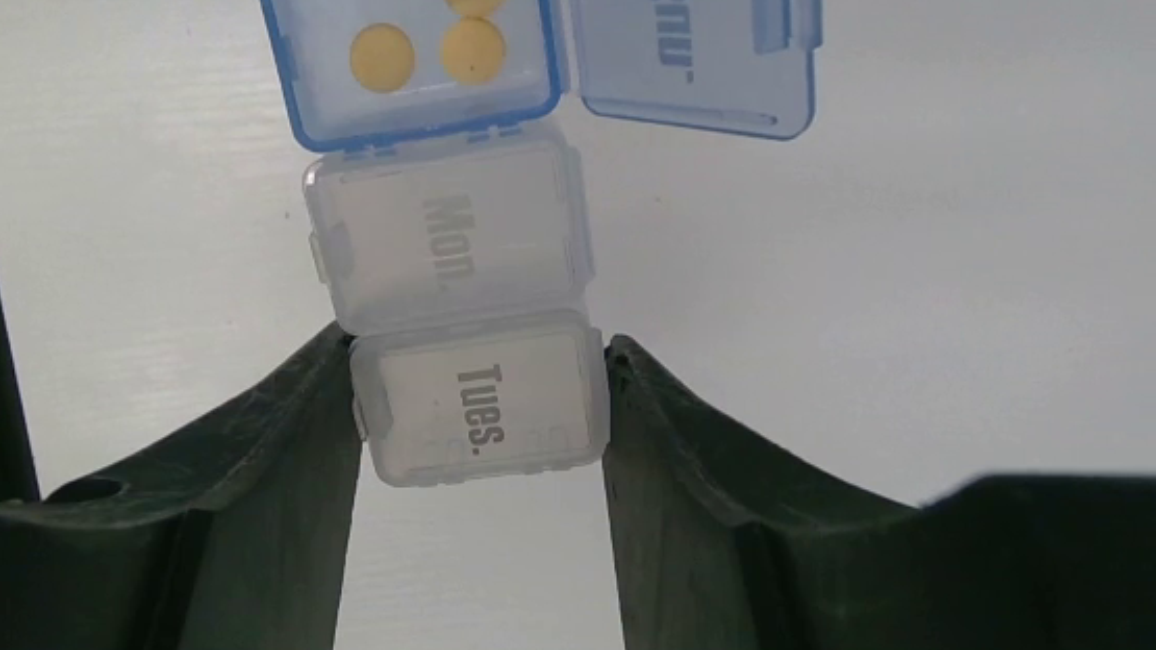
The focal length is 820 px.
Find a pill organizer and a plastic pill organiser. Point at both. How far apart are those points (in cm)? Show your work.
Pill organizer: pixel (505, 394), depth ~ 12.5 cm
Plastic pill organiser: pixel (417, 40), depth ~ 11.1 cm
Difference across the image ~ 5.2 cm
Depth difference = 12.5 - 11.1 = 1.4 cm
Straight-line distance = sqrt(difference across the image**2 + depth difference**2) = sqrt(5.2**2 + 1.4**2) = 5.4 cm
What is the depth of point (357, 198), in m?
0.124
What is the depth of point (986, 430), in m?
0.365
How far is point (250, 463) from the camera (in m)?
0.085
